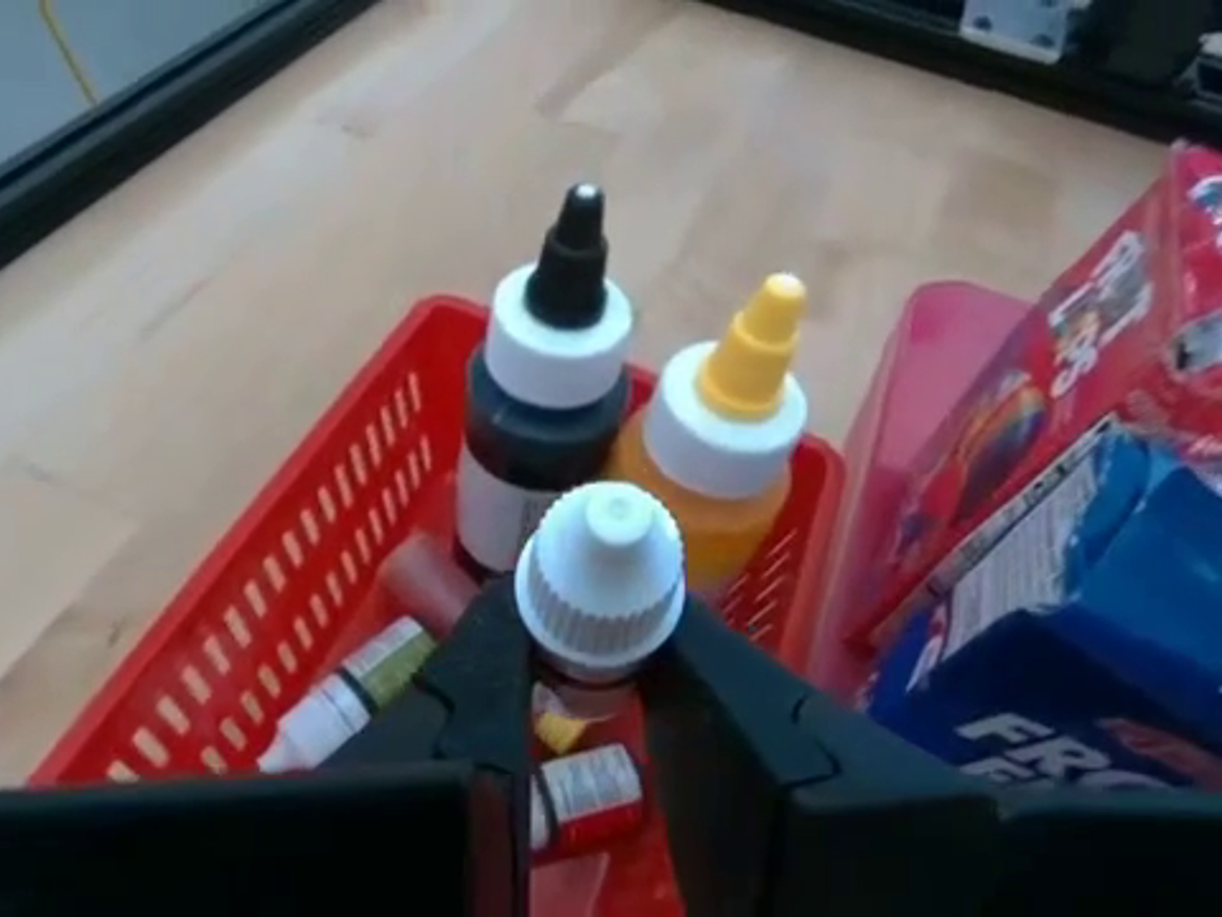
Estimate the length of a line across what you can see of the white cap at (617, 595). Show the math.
True span ~ 1.8 cm
Edges: (543, 520), (663, 641)
Span in the image = sqrt((663 - 543)**2 + (641 - 520)**2) = 170 px
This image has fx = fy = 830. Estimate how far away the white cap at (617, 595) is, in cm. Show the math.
Distance = focal length * true span / span in the image = 830 * 1.8 / 170 = 8.8 cm
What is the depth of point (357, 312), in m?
0.288
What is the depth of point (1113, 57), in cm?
40.4
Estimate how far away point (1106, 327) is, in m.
0.158
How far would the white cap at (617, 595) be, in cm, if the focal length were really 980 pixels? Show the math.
Distance = focal length * true span / span in the image = 980 * 1.8 / 170 = 10.4 cm
